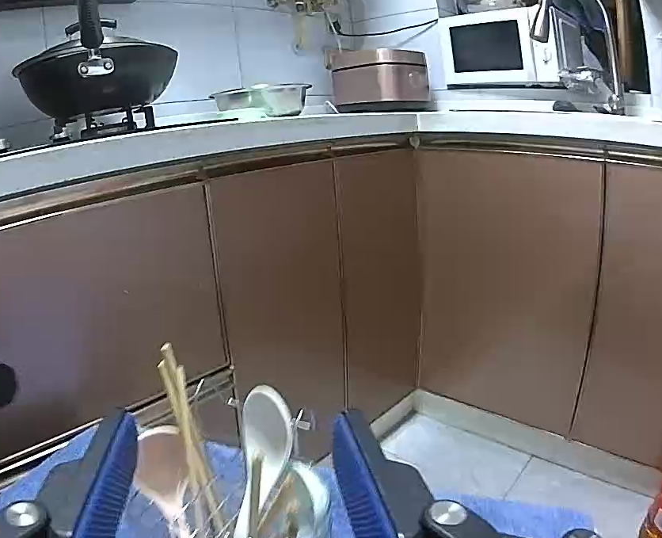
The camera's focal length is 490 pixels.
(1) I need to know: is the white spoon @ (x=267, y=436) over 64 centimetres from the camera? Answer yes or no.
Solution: no
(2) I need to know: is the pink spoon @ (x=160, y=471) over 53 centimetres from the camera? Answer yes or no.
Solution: no
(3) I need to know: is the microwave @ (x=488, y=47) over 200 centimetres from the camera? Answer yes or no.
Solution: no
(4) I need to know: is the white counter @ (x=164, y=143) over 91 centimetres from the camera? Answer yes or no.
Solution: no
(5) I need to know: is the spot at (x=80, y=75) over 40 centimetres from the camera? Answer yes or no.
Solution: yes
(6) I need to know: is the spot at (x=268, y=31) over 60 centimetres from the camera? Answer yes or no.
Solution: yes
